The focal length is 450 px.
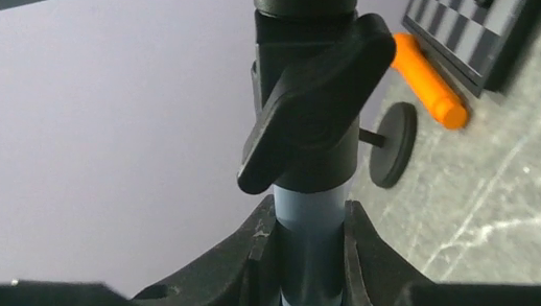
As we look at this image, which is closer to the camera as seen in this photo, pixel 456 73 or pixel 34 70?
pixel 456 73

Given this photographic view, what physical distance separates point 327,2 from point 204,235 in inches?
29.92

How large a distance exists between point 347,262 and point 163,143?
0.70 metres

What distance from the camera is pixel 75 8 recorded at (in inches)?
27.56

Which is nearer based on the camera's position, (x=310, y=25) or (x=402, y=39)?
(x=310, y=25)

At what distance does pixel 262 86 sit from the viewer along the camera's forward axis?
0.10 meters

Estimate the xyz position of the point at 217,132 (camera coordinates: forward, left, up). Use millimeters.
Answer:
(758, 83, 34)

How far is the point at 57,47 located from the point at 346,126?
2.373 ft

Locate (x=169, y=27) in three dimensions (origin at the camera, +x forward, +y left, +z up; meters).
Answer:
(0.706, 0.149, 0.189)

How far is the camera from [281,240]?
12.1cm

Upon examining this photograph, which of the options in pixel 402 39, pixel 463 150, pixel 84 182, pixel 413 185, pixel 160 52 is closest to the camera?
pixel 463 150

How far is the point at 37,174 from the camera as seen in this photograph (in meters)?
0.78

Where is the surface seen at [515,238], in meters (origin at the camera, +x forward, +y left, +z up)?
(0.293, -0.169, -0.059)

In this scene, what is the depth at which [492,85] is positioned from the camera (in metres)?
0.35

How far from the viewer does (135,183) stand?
2.583ft

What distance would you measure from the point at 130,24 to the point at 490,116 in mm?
544

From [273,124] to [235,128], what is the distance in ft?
2.17

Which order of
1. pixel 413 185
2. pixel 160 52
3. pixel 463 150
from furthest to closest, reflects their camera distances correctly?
1. pixel 160 52
2. pixel 413 185
3. pixel 463 150

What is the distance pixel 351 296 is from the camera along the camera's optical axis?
7.3 centimetres

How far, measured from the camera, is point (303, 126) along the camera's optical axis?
9.4 centimetres

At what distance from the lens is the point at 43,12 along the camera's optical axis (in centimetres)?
70.2
